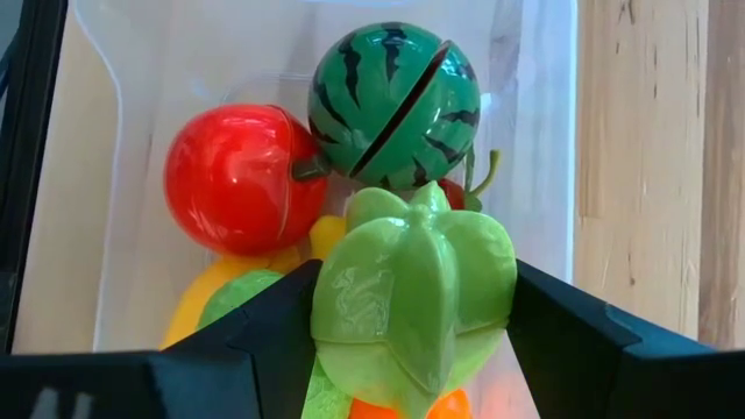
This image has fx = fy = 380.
the red fruit at pixel (233, 176) depth: 0.133 m
width of the red fruit at pixel (233, 176): 0.059 m
the green pepper at pixel (414, 296) depth: 0.082 m
